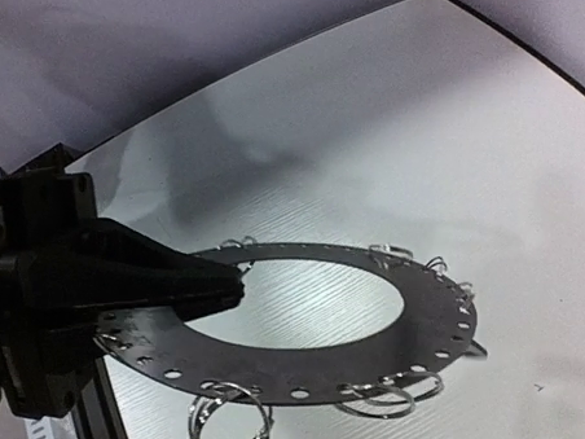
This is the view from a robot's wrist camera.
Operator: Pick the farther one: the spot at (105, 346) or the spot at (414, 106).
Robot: The spot at (414, 106), I'd say.
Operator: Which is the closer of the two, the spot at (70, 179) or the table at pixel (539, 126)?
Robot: The spot at (70, 179) is closer to the camera.
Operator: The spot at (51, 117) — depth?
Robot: Around 63.2 centimeters.
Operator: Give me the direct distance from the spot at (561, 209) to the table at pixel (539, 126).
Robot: Best guess: 12.7 centimeters.
